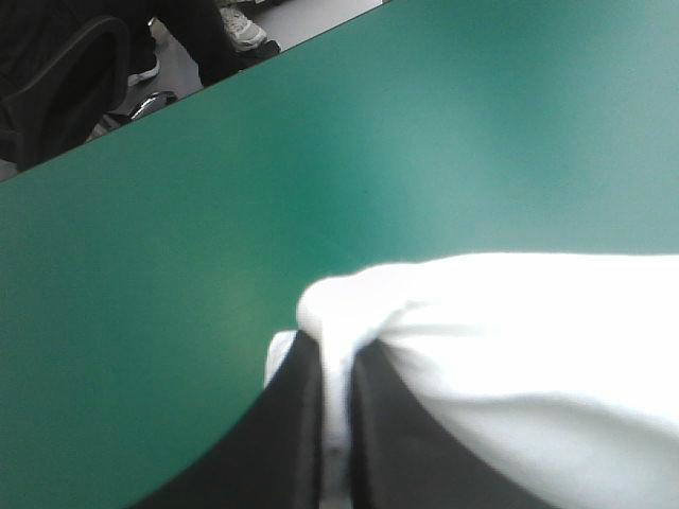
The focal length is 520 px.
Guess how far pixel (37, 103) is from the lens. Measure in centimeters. Estimated at 129.2 centimeters.
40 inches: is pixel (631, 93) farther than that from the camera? No.
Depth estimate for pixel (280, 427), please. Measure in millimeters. About 77 millimeters.
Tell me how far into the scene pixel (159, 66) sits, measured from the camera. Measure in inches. Around 78.9 inches.
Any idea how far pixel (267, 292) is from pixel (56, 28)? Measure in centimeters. Close to 121.6 centimeters.
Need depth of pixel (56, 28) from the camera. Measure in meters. 1.282 meters, roughly.
